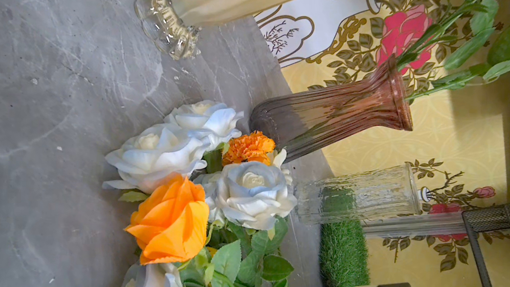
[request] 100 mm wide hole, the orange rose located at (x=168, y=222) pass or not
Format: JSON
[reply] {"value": true}
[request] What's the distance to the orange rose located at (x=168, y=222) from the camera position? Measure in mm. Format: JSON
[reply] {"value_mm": 202}
